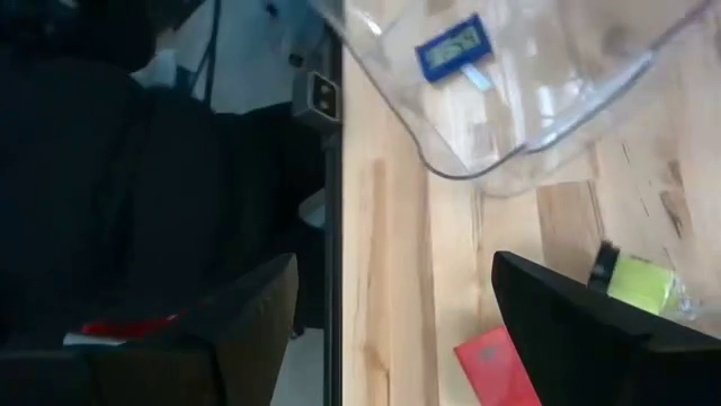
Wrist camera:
The blue rectangle located at <453, 45> vs the red block located at <493, 363>, which is nearer the lens? Answer in a sentence.
The red block is in front.
how about the point at <615, 50>, is it farther than 40 cm from the camera
No
Kindly provide the distance between the point at <615, 50> and the blue rectangle located at <453, 45>. Tell me briefly.
About 12.4 cm apart.
